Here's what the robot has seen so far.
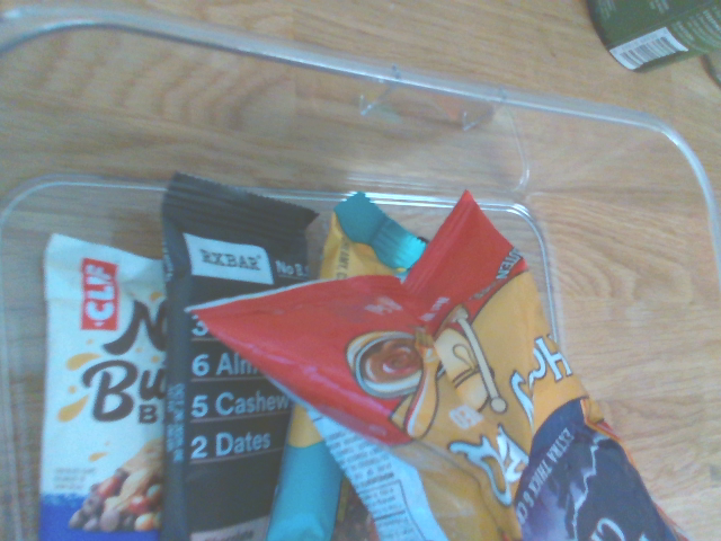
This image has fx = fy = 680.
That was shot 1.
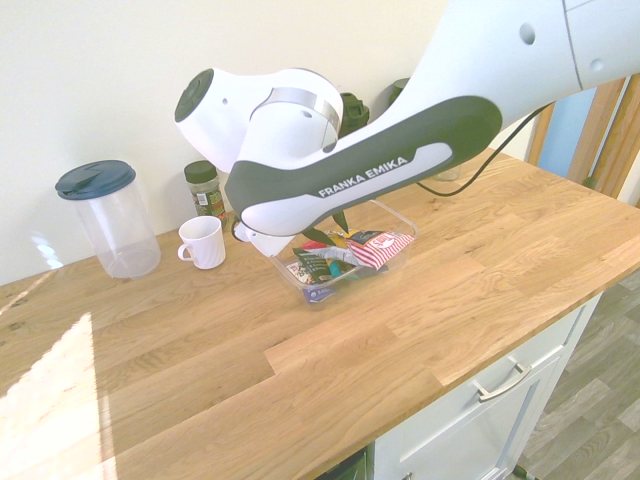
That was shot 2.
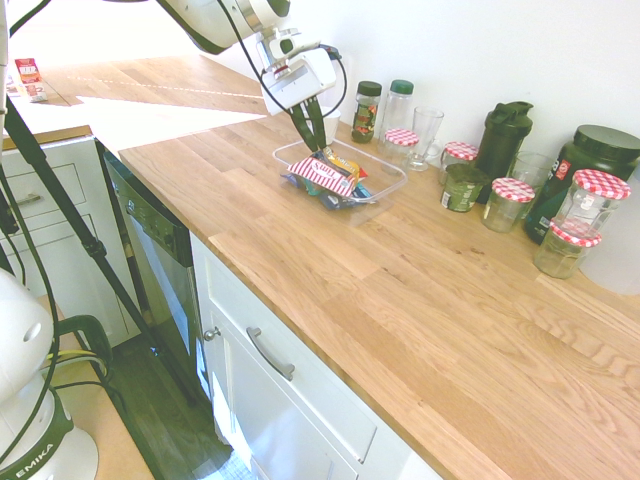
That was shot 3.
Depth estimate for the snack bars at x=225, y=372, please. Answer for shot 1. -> 0.198 m.
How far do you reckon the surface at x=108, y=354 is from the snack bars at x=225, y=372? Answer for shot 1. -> Best guess: 0.032 m.
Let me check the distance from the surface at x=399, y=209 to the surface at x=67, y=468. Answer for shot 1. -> Roughly 0.158 m.
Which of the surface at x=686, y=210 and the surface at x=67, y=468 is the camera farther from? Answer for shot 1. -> That would be the surface at x=686, y=210.
